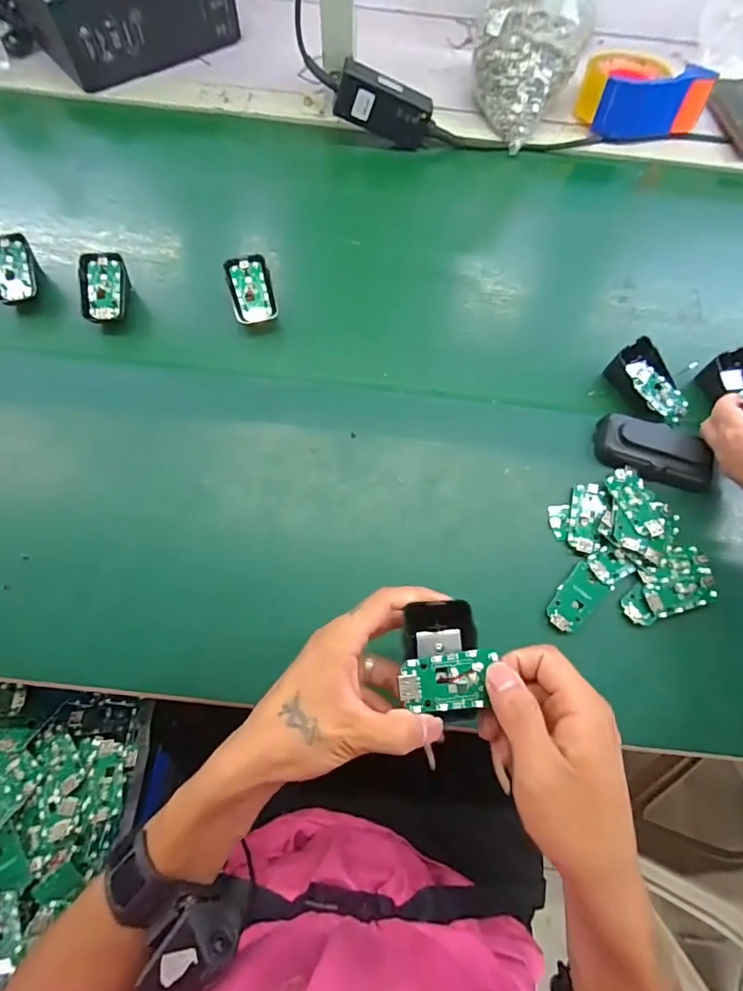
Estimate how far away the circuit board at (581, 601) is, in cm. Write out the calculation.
Opposite edges: (594, 575), (550, 625)
Physical size ~ 5.7 cm
Size in pixels = sqrt((594 - 550)**2 + (625 - 575)**2) = 67 px
Focal length ~ 480 px
Distance = focal length * physical size / size in pixels = 480 * 5.7 / 67 = 40.8 cm
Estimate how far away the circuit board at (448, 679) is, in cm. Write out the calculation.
Opposite edges: (399, 675), (497, 661)
Physical size ~ 5.8 cm
Size in pixels = sqrt((497 - 399)**2 + (675 - 661)**2) = 99 px
Distance = focal length * physical size / size in pixels = 480 * 5.8 / 99 = 28.1 cm
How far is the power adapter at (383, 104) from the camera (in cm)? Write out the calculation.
Opposite edges: (338, 86), (428, 131)
Physical size ~ 12.2 cm
Size in pixels = sqrt((428 - 338)**2 + (131 - 86)**2) = 101 px
Distance = focal length * physical size / size in pixels = 480 * 12.2 / 101 = 58.0 cm
